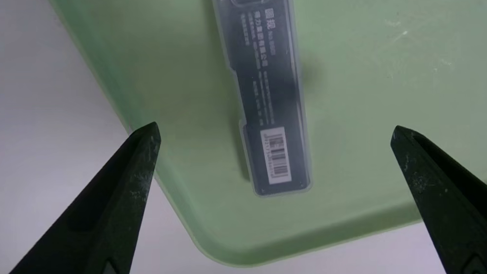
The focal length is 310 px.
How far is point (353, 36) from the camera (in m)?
0.160
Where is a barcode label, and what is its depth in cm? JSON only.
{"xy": [273, 136], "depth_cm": 16.9}
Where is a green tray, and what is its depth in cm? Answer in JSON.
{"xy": [430, 45], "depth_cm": 16.1}
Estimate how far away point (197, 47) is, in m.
0.163
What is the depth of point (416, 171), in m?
0.104
